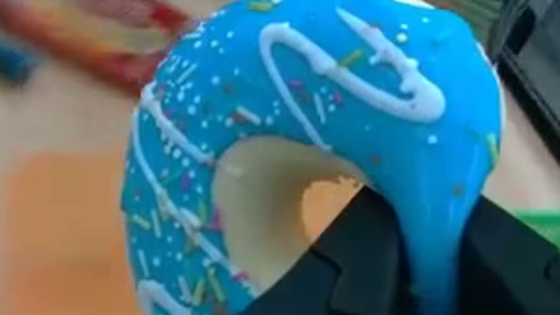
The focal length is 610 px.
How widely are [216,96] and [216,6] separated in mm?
444

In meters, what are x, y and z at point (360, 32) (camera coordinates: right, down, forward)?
(0.013, -0.019, 0.092)

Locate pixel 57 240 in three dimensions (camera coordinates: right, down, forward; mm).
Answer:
(-102, 38, 301)

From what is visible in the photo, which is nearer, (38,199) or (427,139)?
(427,139)

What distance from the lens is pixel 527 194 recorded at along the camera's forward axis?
48.0cm

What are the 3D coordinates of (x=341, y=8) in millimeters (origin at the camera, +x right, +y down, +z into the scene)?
(10, -24, 95)

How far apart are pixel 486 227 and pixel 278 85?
0.128 ft

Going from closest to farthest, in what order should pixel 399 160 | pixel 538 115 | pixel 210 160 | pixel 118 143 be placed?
1. pixel 399 160
2. pixel 210 160
3. pixel 118 143
4. pixel 538 115

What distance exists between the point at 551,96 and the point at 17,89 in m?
2.568

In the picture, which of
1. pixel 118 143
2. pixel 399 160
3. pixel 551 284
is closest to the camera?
pixel 551 284

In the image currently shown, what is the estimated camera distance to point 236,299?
0.109m

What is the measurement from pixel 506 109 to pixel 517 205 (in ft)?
0.451

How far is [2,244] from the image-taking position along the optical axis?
0.309 m

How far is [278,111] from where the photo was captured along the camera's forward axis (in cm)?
9.8

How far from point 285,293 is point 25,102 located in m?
0.351

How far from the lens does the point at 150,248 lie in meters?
0.116

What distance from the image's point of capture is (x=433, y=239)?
0.270 feet

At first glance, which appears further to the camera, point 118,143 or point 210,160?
point 118,143

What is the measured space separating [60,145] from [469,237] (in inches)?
12.72

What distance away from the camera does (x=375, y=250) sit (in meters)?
0.075

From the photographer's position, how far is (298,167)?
105 mm

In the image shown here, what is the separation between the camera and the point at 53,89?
39.4 centimetres

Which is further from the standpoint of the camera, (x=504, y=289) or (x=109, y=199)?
(x=109, y=199)
